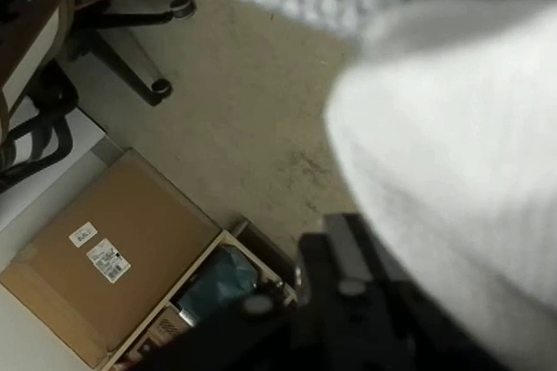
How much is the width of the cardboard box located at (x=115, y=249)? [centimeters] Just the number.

46

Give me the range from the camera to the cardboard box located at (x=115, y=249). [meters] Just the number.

2.30

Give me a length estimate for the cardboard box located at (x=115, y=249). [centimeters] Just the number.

67

